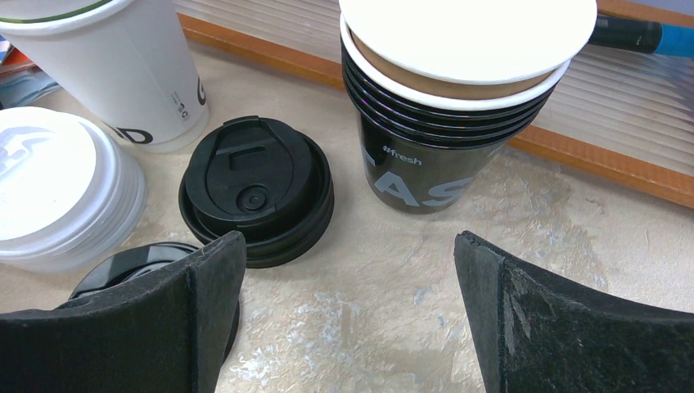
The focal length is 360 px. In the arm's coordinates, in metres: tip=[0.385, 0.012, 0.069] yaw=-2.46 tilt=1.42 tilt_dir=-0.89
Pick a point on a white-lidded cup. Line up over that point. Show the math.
White-lidded cup: pixel (109, 48)
Where the gripper would land: (354, 284)
Error right in the picture: about -0.113 m
Error up in the picture: about 0.086 m
Picture right, in the arm's axes = (cos(yaw), sin(yaw)) = (cos(-2.46), sin(-2.46)) = (-0.777, -0.630)
Picture up, in the arm's axes = (-sin(yaw), cos(yaw)) = (0.630, -0.777)
Move = error right * picture right + error up * picture up = -0.113 * (-0.777, -0.630) + 0.086 * (0.630, -0.777) = (0.142, 0.004) m
New position = tip + move = (0.385, 0.012) + (0.142, 0.004) = (0.527, 0.016) m
Distance to move = sqrt(0.142^2 + 0.004^2) = 0.142 m
Lined up already (within 0.02 m)? 0.142 >= 0.02, so no
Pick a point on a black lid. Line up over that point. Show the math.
Black lid: pixel (256, 183)
Where the gripper would land: (354, 284)
Error right in the picture: about -0.051 m
Error up in the picture: about 0.043 m
Picture right, in the arm's axes = (cos(yaw), sin(yaw)) = (cos(-2.46), sin(-2.46)) = (-0.777, -0.630)
Picture up, in the arm's axes = (-sin(yaw), cos(yaw)) = (0.630, -0.777)
Move = error right * picture right + error up * picture up = -0.051 * (-0.777, -0.630) + 0.043 * (0.630, -0.777) = (0.067, -0.001) m
New position = tip + move = (0.385, 0.012) + (0.067, -0.001) = (0.452, 0.011) m
Distance to move = sqrt(0.067^2 + (-0.001)^2) = 0.067 m
Lined up already (within 0.02 m)? 0.067 >= 0.02, so no
